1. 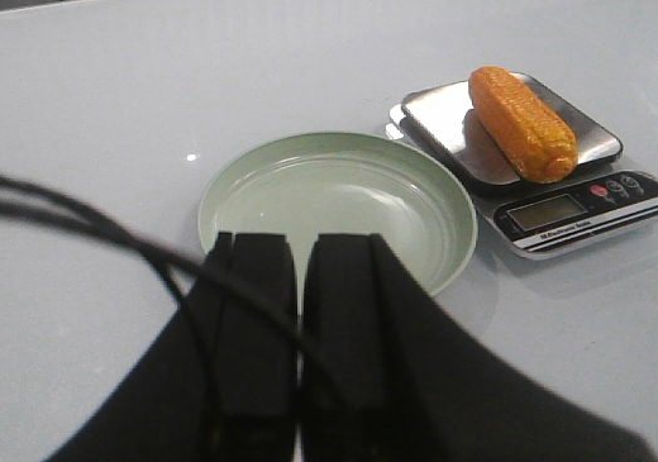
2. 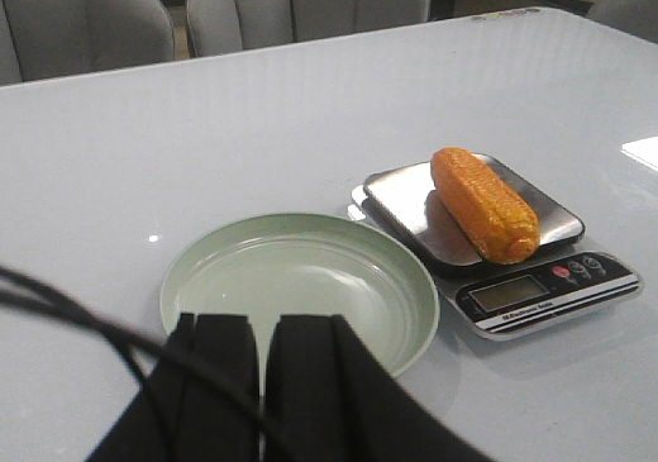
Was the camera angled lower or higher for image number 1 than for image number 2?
lower
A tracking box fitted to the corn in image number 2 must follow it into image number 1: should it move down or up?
up
